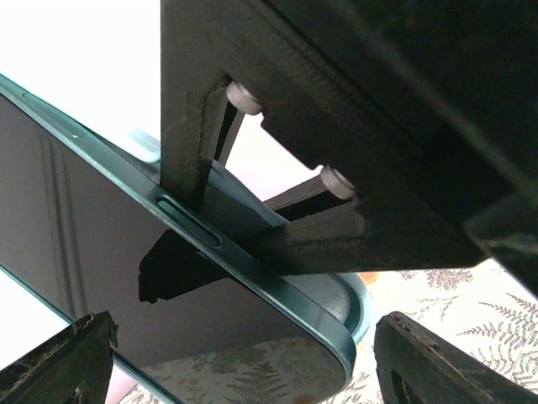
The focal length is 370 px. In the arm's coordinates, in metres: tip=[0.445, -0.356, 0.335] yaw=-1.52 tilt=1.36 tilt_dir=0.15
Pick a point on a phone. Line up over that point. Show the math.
Phone: at (52, 199)
Where the gripper would land: (243, 332)
Gap right in the image ~ -0.033 m
Gap up in the image ~ 0.021 m
Image right, in the arm's axes = (cos(yaw), sin(yaw)) = (cos(-1.52), sin(-1.52)) = (0.051, -0.999)
Image up, in the arm's axes = (-sin(yaw), cos(yaw)) = (0.999, 0.051)
Move = gap right * image right + gap up * image up = -0.033 * (0.051, -0.999) + 0.021 * (0.999, 0.051) = (0.019, 0.034) m
New position = tip + move = (0.445, -0.356) + (0.019, 0.034) = (0.464, -0.322) m
Distance to move = sqrt(0.019**2 + 0.034**2) = 0.039 m
Lined up already (within 0.02 m)? 0.039 >= 0.02, so no
